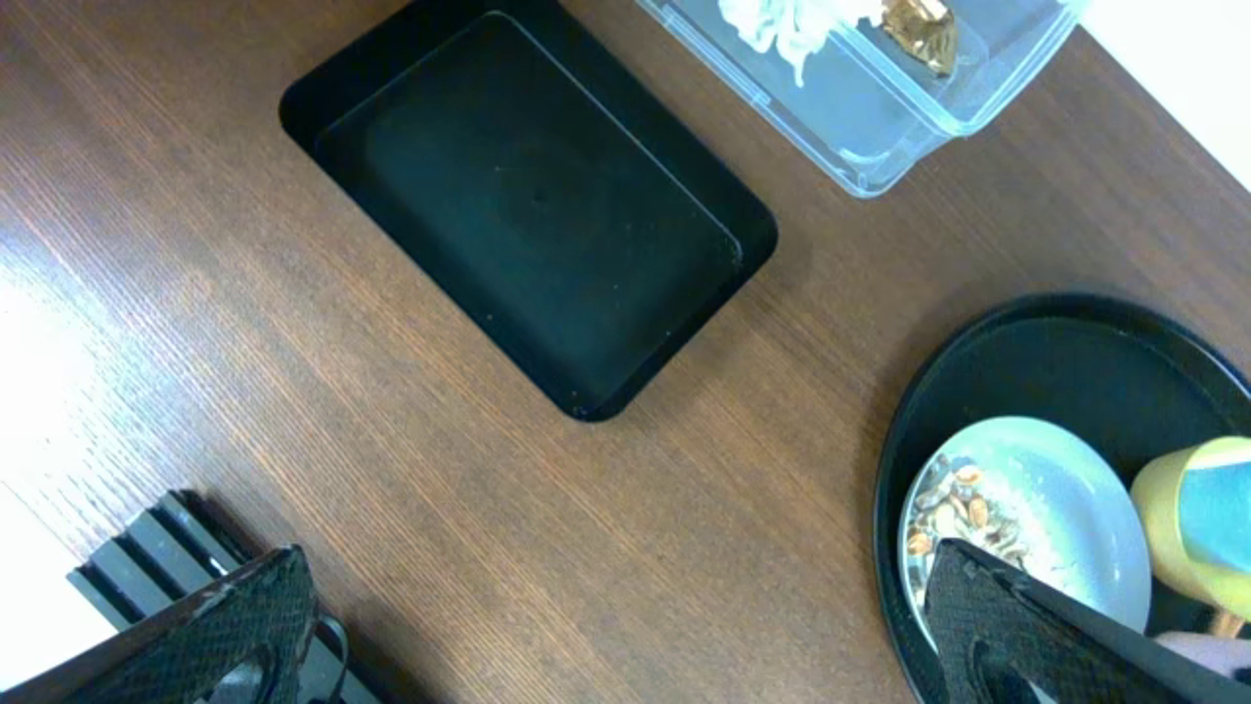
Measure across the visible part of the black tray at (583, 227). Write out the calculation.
Real span ≈ 19.1 cm
Edges: (428, 275), (628, 75)
Span in the image = √((628 − 428)² + (275 − 75)²) = 283 px
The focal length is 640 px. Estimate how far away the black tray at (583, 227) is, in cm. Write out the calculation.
Depth = focal length × real span ÷ span in the image = 640 × 19.1 ÷ 283 = 43.2 cm
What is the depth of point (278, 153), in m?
0.39
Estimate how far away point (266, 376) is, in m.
0.37
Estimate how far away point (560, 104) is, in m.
0.43
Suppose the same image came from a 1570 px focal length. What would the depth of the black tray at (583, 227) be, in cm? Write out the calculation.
Depth = focal length × real span ÷ span in the image = 1570 × 19.1 ÷ 283 = 106.0 cm
